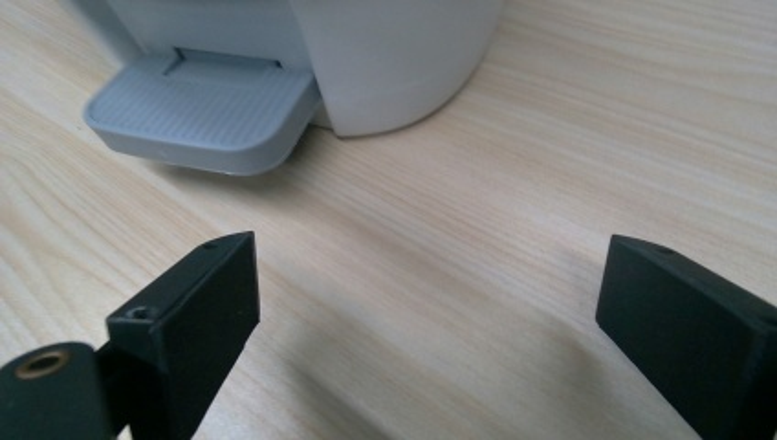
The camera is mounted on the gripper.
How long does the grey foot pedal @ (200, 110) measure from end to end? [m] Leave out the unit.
0.068

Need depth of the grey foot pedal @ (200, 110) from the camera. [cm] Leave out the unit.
11.7

